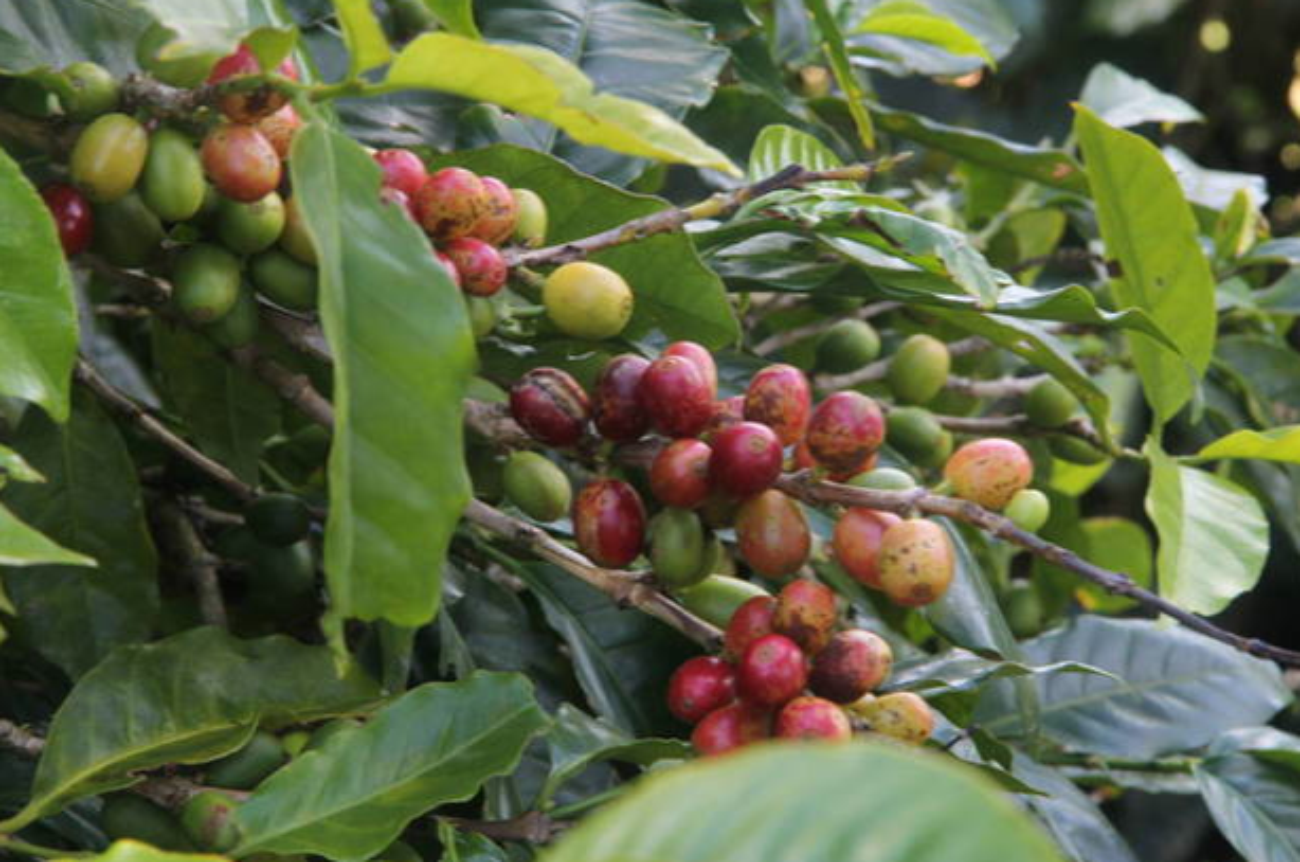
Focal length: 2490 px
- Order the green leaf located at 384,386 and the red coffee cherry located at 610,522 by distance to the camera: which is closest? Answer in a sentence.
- Comparing the green leaf located at 384,386 with the red coffee cherry located at 610,522, the nearer to the camera is the green leaf.
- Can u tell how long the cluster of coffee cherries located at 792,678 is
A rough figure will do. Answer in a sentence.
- The object referred to as the cluster of coffee cherries located at 792,678 is roughly 0.05 meters long.
